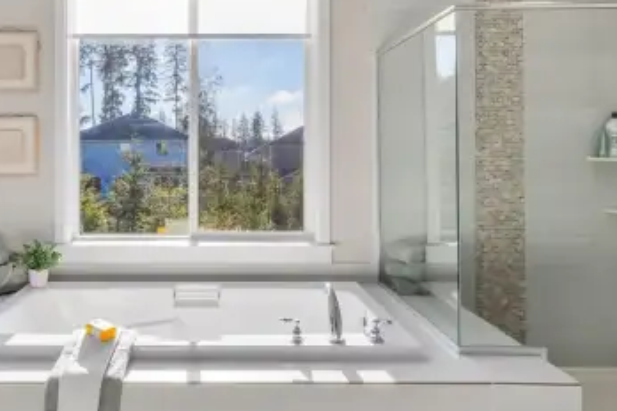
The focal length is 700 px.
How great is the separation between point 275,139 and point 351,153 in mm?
423

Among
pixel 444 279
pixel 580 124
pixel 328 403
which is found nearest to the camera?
pixel 328 403

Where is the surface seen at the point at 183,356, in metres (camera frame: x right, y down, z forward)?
(-0.44, 0.53, 2.41)

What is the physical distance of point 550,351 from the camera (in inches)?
138

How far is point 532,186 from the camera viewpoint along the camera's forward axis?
3.70m

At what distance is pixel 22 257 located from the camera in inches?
137

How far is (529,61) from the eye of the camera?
3749 mm

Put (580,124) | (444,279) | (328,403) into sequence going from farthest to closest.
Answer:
(580,124) > (444,279) > (328,403)

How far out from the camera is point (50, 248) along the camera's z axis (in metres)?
3.53

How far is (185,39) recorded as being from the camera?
12.4 feet

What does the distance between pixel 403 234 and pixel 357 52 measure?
40.1 inches

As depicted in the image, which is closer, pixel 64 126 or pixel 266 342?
pixel 266 342

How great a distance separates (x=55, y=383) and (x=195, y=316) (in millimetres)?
1281

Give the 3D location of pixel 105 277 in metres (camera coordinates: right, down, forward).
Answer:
(-1.09, 0.39, 3.66)

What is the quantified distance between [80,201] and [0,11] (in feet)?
3.60

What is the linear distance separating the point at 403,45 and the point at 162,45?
1.28 m

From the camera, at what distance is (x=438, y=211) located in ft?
10.1

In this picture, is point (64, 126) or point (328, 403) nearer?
point (328, 403)

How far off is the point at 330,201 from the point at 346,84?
2.07 ft

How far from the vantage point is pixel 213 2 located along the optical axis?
3.78m

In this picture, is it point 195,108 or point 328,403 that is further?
point 195,108

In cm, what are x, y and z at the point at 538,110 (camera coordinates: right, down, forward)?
(114, -48, 372)

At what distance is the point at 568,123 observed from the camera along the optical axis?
12.1 ft
